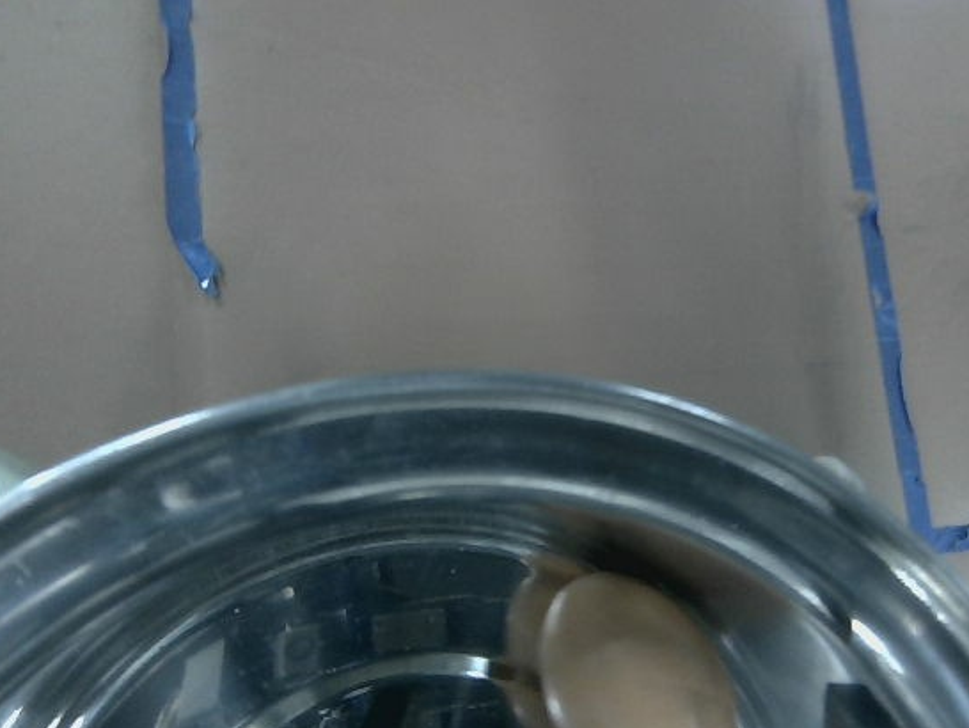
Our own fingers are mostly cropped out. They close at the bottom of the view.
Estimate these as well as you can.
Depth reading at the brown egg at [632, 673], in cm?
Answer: approx. 18.4 centimetres
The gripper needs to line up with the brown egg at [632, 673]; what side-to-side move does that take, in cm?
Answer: right by 0.5 centimetres
